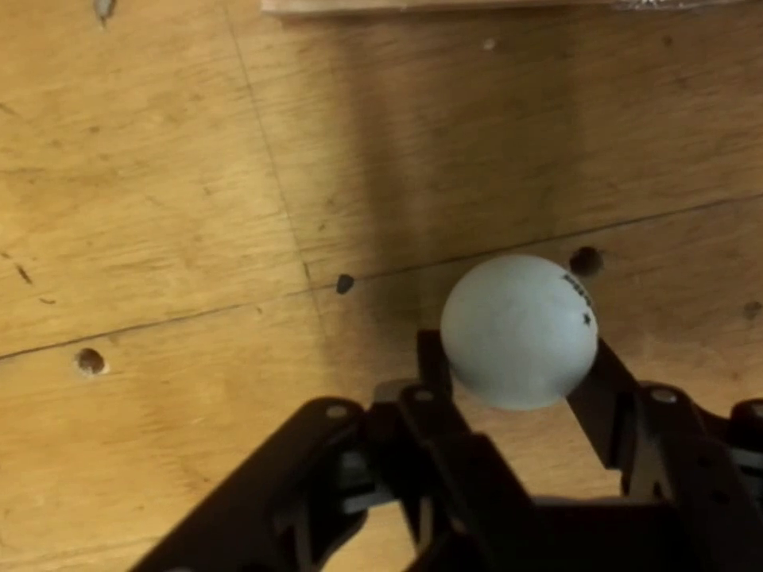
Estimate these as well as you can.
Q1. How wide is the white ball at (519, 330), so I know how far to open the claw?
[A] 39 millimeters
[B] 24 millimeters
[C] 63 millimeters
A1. [A]

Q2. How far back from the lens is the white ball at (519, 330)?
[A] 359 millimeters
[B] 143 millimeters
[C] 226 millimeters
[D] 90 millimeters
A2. [B]

